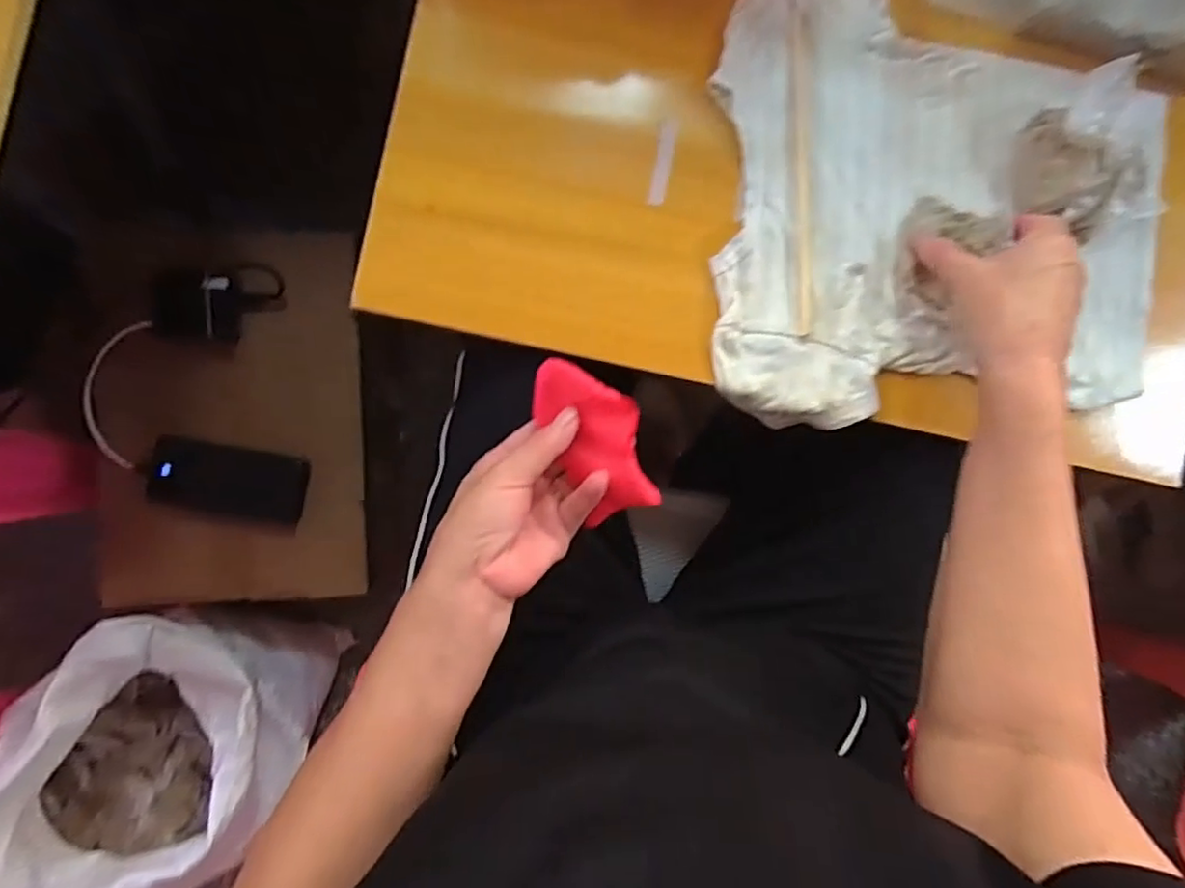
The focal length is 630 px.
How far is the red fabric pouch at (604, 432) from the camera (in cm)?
38.0
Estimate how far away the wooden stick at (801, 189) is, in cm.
43.1
